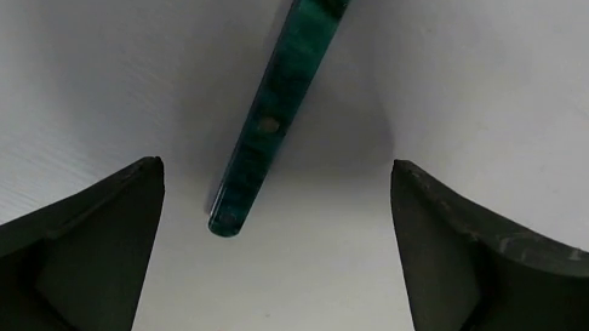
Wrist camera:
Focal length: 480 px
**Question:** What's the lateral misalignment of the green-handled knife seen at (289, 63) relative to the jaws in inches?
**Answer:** right by 0.2 inches

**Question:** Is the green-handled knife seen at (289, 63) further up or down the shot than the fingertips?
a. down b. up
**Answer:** b

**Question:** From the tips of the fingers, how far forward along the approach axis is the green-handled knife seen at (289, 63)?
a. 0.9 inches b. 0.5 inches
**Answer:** b

